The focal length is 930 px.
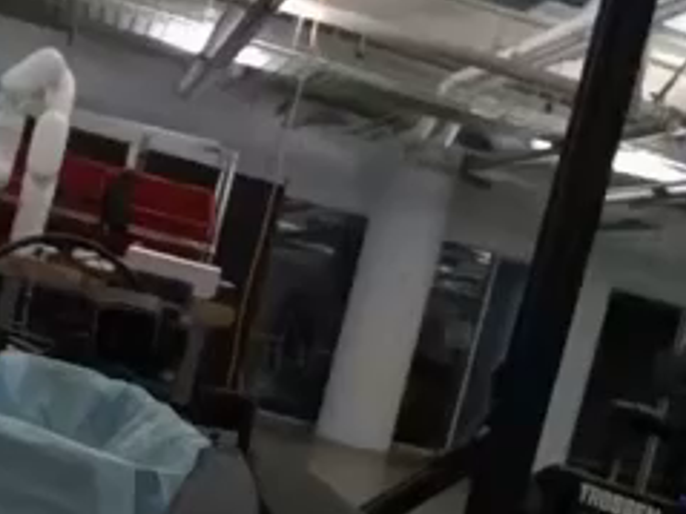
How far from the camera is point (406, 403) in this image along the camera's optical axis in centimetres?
523.4

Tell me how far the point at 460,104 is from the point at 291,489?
5360mm

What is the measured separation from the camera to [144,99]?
516.1 centimetres

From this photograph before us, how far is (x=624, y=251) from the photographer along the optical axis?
5122 millimetres

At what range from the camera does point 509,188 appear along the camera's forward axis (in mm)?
5663

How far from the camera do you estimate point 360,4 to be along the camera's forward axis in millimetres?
4835

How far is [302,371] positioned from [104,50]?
6.915 ft

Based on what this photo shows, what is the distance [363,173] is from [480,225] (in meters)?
0.736

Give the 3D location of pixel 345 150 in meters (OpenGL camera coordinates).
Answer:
(-0.008, 0.600, -5.456)

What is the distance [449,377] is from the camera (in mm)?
5259

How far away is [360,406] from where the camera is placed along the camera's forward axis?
524.5cm

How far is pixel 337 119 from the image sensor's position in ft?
17.888

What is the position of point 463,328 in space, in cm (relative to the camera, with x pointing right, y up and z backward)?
(64.1, -40.5, -533.2)

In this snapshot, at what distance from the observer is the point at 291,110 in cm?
530.1

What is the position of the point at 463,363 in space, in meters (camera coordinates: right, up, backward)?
(0.639, -0.592, -5.284)
